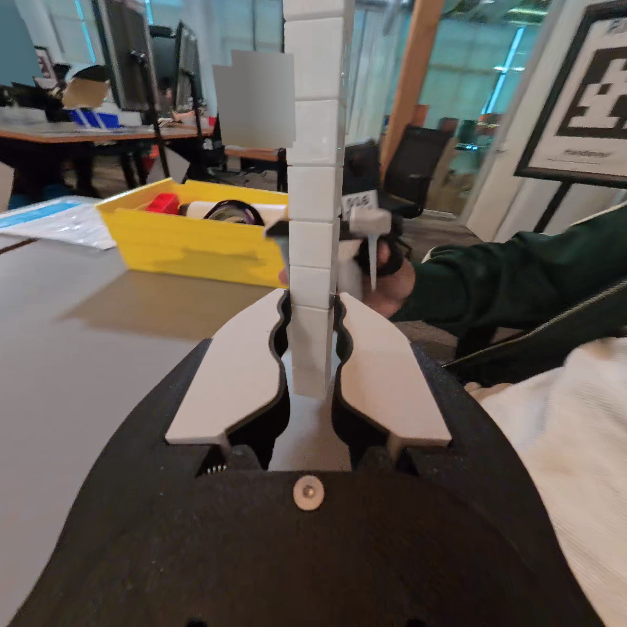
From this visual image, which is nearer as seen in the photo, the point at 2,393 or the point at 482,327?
the point at 2,393

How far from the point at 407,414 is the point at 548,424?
0.226 meters

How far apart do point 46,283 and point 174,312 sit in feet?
0.652

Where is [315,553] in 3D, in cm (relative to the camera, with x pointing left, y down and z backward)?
(0.0, 3.9, -4.3)

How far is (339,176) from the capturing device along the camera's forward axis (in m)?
0.110

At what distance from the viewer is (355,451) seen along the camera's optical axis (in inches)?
8.50

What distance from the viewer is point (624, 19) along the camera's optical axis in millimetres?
514

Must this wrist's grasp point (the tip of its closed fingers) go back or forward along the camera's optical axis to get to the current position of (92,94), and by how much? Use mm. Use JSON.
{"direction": "forward", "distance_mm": 1825}

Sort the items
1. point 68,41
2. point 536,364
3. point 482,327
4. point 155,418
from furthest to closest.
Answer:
1. point 68,41
2. point 482,327
3. point 536,364
4. point 155,418

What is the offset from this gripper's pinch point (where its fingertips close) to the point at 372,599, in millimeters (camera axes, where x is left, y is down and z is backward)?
(-10, 51, 106)

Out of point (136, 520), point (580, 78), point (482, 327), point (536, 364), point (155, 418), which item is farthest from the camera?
point (580, 78)

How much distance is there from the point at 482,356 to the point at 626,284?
146mm

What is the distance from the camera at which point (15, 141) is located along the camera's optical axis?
174.6cm

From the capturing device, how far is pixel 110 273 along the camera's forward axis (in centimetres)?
41.2

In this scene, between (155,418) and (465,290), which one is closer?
(155,418)

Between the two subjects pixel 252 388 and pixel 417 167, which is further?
pixel 417 167

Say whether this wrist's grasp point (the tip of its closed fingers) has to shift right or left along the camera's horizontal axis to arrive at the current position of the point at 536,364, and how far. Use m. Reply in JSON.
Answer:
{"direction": "right", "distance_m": 0.273}

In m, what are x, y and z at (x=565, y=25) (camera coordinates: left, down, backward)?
(-2.263, -2.582, -2.363)

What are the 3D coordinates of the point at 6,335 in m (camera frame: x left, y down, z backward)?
(0.337, 0.025, -0.289)

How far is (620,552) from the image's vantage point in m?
0.155

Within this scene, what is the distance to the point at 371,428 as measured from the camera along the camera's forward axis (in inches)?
2.58

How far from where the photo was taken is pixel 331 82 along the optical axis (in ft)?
0.300

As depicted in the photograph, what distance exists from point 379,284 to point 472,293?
15.9 cm

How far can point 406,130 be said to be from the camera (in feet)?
7.458

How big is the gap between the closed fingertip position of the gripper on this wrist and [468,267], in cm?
28.7

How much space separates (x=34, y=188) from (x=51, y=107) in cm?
92.1

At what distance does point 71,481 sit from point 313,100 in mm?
277
